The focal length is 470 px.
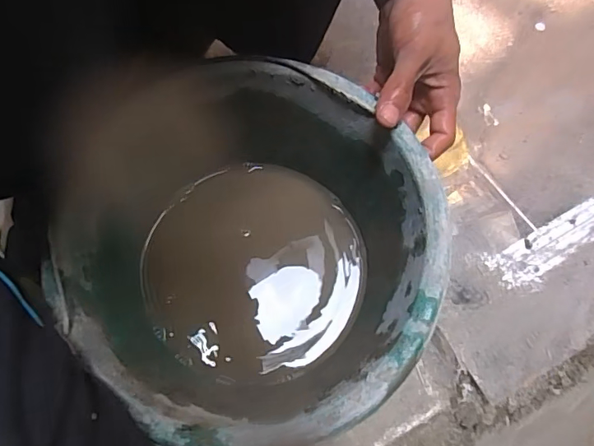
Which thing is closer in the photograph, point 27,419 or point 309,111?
point 27,419

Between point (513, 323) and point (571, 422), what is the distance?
8.5 centimetres

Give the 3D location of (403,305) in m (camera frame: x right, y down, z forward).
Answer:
(0.067, 0.052, 0.306)

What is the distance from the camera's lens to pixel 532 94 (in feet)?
1.693

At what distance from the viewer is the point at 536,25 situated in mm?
539

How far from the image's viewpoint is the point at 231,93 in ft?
1.253

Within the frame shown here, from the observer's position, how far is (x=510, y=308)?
0.431 m

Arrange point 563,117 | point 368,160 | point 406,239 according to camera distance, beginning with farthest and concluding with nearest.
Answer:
point 563,117, point 368,160, point 406,239

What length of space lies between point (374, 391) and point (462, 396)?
191 mm

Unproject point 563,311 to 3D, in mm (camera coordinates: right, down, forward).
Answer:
(236, 77, 436)

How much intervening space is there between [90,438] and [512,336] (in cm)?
34.5

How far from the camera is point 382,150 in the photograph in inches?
13.64

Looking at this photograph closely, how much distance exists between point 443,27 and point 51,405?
1.078 ft

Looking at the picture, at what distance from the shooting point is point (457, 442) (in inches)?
16.40

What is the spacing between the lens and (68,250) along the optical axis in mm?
312

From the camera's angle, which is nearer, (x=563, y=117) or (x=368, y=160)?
(x=368, y=160)

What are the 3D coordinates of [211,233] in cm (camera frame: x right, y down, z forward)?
(-8.3, 0.9, 44.7)

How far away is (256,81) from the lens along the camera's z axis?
0.367 metres

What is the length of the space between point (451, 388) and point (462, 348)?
0.038 m

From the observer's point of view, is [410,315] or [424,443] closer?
[410,315]

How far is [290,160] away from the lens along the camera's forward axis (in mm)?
418

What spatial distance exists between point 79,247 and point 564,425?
40.8 centimetres

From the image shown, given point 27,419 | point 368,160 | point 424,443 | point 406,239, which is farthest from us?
point 424,443
